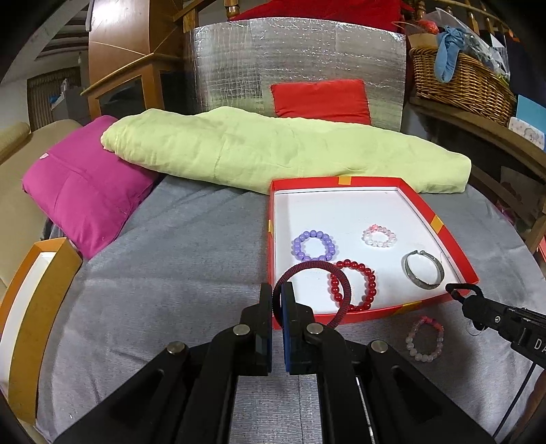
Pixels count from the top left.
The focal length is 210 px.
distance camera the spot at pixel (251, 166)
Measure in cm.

35.5 centimetres

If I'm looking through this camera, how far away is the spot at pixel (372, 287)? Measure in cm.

20.6 centimetres

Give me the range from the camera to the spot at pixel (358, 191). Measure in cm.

37.0 centimetres

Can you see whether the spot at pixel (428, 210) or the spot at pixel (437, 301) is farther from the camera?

The spot at pixel (428, 210)

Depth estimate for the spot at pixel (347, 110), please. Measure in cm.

70.7 centimetres

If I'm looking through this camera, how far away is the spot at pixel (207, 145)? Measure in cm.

34.2 centimetres

